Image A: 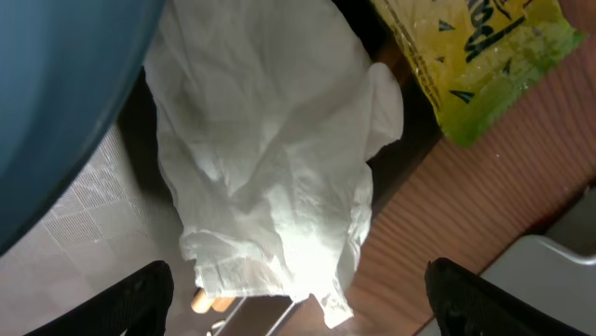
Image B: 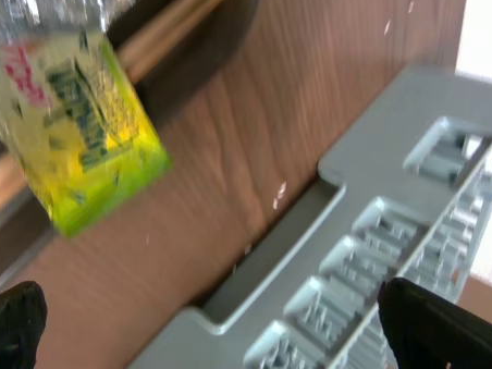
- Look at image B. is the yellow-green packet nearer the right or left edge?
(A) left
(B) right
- A
